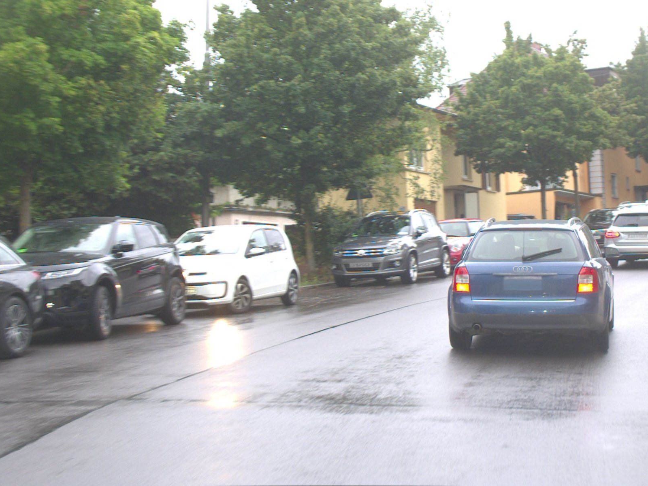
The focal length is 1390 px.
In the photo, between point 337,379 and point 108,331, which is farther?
point 108,331

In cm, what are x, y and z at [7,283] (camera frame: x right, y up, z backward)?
(-349, -45, -1530)

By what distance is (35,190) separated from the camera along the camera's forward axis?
84.1ft

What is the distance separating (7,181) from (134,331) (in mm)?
8309

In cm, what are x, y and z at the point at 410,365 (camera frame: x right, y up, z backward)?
(87, -123, -1398)

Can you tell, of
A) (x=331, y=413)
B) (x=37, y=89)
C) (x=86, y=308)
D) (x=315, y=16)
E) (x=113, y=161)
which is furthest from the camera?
(x=315, y=16)

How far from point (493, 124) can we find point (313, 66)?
79.9ft

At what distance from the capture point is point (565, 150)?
172ft

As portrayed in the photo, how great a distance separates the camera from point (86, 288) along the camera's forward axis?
57.2ft

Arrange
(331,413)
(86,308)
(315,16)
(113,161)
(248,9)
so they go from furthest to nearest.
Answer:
(248,9) → (315,16) → (113,161) → (86,308) → (331,413)

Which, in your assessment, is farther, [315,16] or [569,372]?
[315,16]

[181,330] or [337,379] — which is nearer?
[337,379]

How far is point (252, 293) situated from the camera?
2257 centimetres

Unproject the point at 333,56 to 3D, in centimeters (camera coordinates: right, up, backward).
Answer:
(22, 415, -3111)

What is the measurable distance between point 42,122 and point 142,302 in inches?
149

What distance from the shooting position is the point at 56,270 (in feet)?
56.7

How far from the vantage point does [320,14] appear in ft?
112

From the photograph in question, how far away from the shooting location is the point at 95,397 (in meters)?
11.7

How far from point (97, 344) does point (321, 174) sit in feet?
53.6

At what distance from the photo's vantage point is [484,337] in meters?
14.4

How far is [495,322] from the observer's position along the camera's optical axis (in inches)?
554

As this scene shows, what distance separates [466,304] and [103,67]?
9417 millimetres

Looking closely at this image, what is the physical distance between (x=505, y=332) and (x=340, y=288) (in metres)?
16.1
